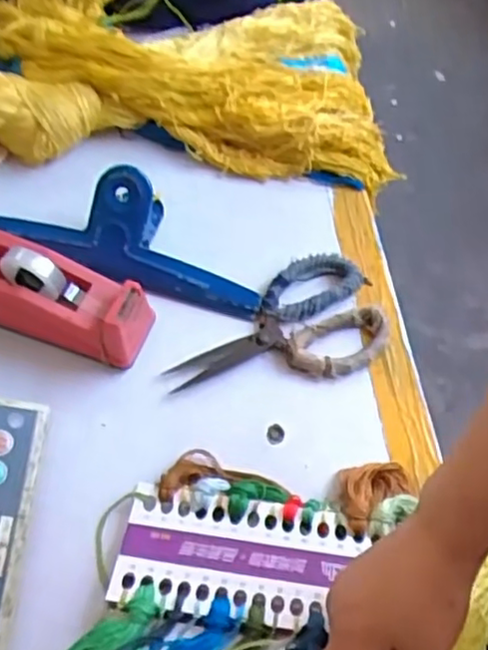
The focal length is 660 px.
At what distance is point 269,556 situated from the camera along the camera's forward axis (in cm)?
50.1

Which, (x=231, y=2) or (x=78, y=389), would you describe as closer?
(x=78, y=389)

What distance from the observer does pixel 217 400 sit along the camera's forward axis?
0.57m

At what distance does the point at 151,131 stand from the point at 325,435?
378mm

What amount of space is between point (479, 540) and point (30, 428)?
34.0cm

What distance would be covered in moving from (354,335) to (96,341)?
0.754ft

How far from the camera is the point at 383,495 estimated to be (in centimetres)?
53.6

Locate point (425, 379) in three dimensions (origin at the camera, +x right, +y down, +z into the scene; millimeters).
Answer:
(358, 107, 1284)

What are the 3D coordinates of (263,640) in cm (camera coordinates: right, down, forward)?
(1.4, 21.4, 46.4)

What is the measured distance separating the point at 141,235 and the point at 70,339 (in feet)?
0.40

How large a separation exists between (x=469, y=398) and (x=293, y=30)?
32.01 inches

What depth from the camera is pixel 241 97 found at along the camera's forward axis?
68.2 centimetres

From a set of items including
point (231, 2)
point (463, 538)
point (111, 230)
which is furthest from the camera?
point (231, 2)

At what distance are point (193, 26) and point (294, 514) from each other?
0.61 m

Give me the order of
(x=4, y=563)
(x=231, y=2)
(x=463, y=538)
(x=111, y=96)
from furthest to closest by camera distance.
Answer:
(x=231, y=2)
(x=111, y=96)
(x=4, y=563)
(x=463, y=538)

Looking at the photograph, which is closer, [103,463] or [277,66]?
[103,463]

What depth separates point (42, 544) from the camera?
21.24 inches

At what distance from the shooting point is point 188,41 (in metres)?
0.75

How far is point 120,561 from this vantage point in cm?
50.2

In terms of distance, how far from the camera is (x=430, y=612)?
388mm

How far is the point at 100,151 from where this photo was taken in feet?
2.30

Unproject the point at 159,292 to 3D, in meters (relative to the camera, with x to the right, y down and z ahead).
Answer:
(-0.079, -0.031, 0.617)

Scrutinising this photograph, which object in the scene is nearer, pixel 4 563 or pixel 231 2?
pixel 4 563
